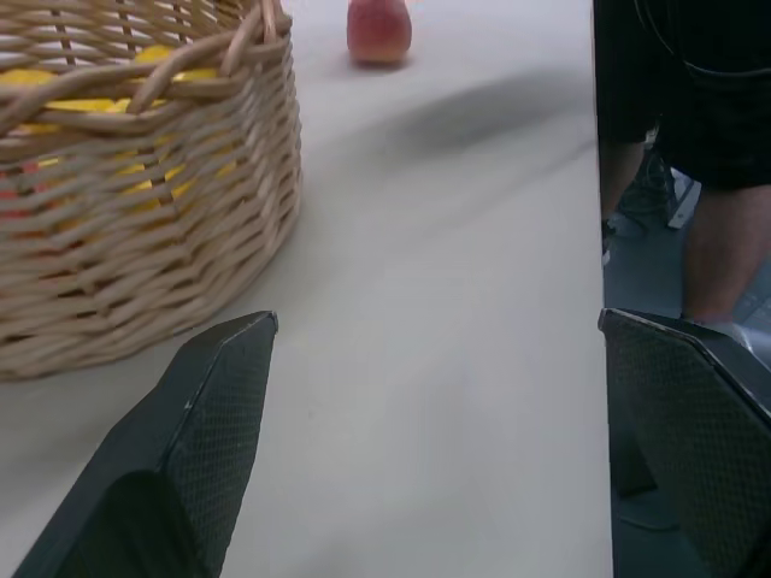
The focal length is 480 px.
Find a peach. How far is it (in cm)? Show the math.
Position in the image: (378, 28)
Opposite edges: (347, 33), (411, 33)
Apparent size = 411 - 347 = 64 px
Real size ~ 5.3 cm
Depth = focal length * real size / apparent size = 480 * 5.3 / 64 = 39.8 cm
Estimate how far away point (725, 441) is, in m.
0.065
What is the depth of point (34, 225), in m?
0.136
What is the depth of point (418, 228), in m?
0.253
